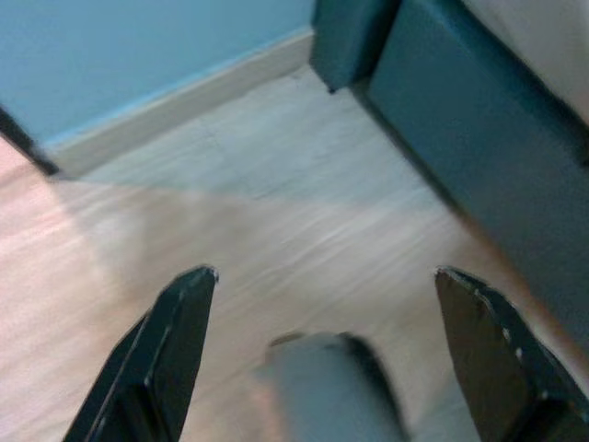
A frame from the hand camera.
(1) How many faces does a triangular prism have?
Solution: A triangular prism has five faces.
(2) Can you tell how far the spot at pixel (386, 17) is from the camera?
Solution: 0.515 m
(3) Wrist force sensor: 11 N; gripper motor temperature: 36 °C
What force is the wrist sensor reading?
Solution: 11 N
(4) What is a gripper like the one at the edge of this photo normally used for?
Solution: Grasping and holding things
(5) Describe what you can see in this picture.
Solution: Two dark gripper fingers frame a blurry grey object above a light wood-look floor, with a light blue wall and a dark blue-green piece of furniture behind.
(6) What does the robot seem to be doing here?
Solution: It seems to be reaching toward or moving a blurry grey object between its gripper fingers, though the exact task isn't clear.
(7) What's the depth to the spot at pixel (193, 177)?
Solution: 0.563 m
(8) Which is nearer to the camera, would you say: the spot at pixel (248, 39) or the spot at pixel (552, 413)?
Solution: The spot at pixel (552, 413)
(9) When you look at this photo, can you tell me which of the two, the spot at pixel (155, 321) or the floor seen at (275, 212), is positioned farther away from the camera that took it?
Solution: The floor seen at (275, 212)
